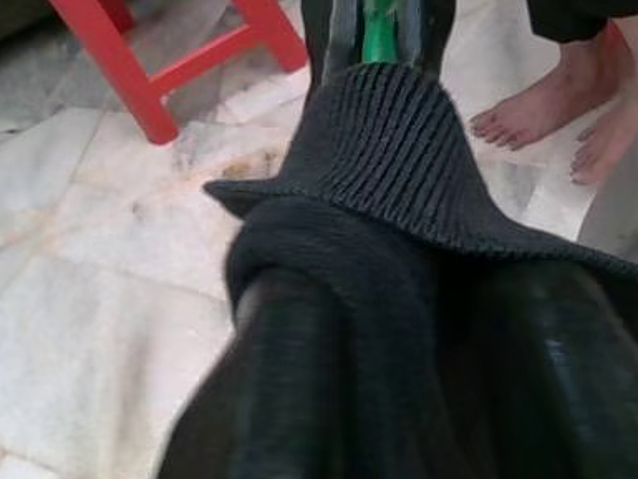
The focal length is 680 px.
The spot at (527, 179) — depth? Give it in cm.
96.8 cm.
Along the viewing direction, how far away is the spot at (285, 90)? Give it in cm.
118.7 cm.
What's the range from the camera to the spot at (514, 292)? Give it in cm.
7.4 cm.
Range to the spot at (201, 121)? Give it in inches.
47.7 in.
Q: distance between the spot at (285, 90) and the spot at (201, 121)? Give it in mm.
161 mm.
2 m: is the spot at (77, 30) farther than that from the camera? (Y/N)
N.
